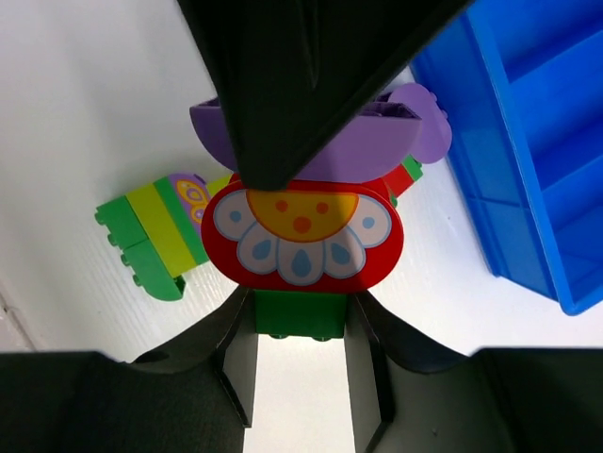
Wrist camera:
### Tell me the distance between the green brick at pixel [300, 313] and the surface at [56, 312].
approx. 23 cm

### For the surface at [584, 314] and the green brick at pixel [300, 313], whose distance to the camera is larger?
the surface at [584, 314]

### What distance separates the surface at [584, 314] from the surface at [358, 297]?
approx. 39 cm

